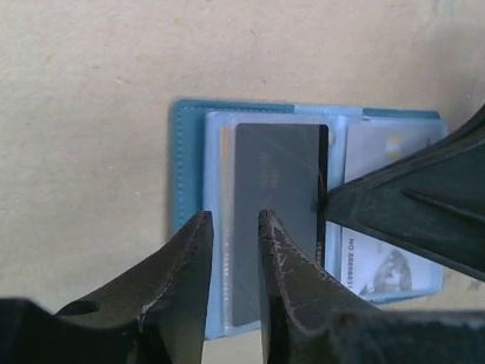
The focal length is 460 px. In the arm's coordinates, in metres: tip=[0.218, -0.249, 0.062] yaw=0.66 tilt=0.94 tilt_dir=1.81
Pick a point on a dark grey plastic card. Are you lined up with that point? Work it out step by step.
Dark grey plastic card: at (279, 158)
Going straight down, the gripper lands at: (183, 204)
Gap right in the image ≈ 0.040 m
Gap up in the image ≈ 0.019 m
Image right, in the arm's axes = (cos(yaw), sin(yaw)) = (cos(0.66), sin(0.66)) = (0.790, 0.613)
Image up, in the arm's axes = (-sin(yaw), cos(yaw)) = (-0.613, 0.790)
Move = gap right * image right + gap up * image up = 0.040 * (0.790, 0.613) + 0.019 * (-0.613, 0.790) = (0.020, 0.040) m
Target = tip + move = (0.218, -0.249) + (0.020, 0.040) = (0.238, -0.209) m
Distance to move = sqrt(0.020^2 + 0.040^2) = 0.045 m
Lined up (within 0.02 m)? 0.045 >= 0.02, so no
